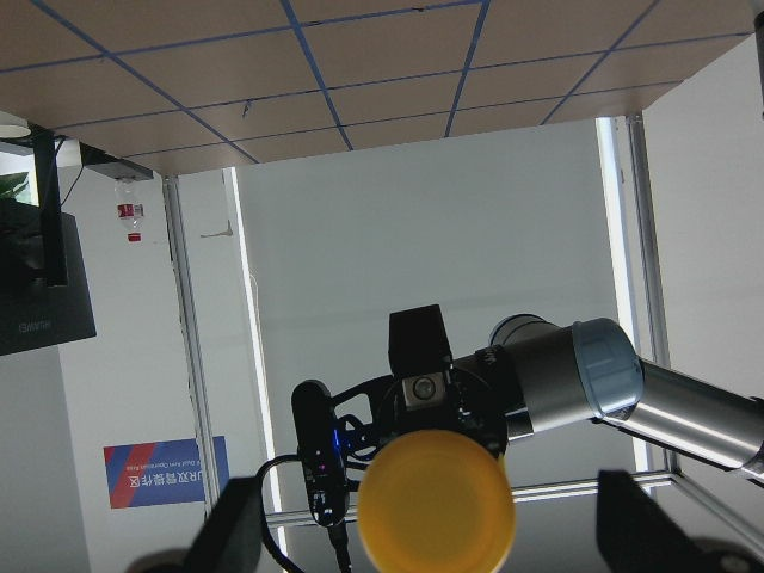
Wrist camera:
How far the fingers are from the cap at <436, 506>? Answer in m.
0.017 m.
